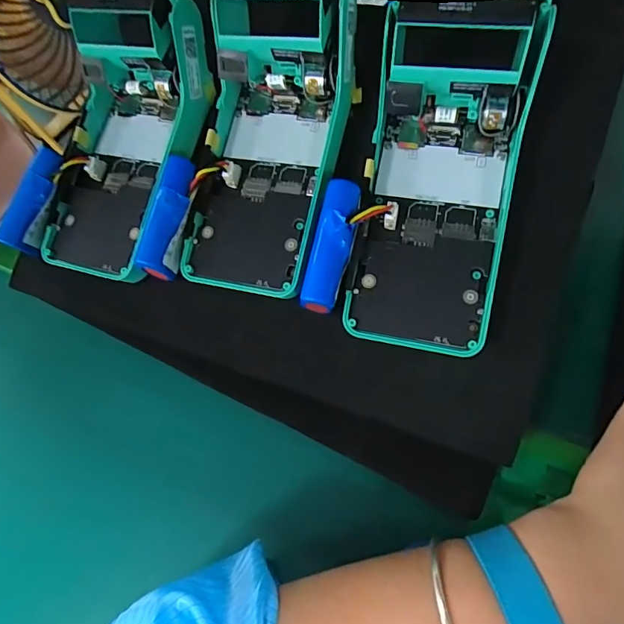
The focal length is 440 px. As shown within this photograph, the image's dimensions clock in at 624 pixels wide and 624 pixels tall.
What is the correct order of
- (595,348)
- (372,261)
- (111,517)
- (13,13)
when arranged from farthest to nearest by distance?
1. (111,517)
2. (13,13)
3. (595,348)
4. (372,261)

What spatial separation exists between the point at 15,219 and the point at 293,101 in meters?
0.19

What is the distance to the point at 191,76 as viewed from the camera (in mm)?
272

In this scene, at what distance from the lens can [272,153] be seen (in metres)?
0.27

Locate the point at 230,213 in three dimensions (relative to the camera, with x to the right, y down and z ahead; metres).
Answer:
(-0.048, -0.059, 0.264)

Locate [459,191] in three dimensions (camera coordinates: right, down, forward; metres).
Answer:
(0.080, -0.065, 0.240)

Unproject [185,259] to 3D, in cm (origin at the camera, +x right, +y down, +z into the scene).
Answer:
(-7.4, -3.1, 25.9)

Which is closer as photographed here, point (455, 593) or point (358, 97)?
point (455, 593)

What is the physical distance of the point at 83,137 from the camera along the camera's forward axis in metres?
0.29

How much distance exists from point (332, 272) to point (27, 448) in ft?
2.16

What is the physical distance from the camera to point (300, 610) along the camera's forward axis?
0.660 ft

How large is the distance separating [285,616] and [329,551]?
6.6 centimetres

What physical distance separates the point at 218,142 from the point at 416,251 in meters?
0.14

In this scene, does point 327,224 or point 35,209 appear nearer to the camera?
point 327,224

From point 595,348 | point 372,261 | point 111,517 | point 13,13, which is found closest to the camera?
point 372,261

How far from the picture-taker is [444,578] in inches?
7.69

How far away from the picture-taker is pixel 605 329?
0.913 feet

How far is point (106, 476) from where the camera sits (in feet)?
2.70

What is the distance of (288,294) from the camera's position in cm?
24.3

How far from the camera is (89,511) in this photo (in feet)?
2.80

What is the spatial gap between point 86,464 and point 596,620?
0.79 m

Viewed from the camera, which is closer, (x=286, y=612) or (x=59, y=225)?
(x=286, y=612)
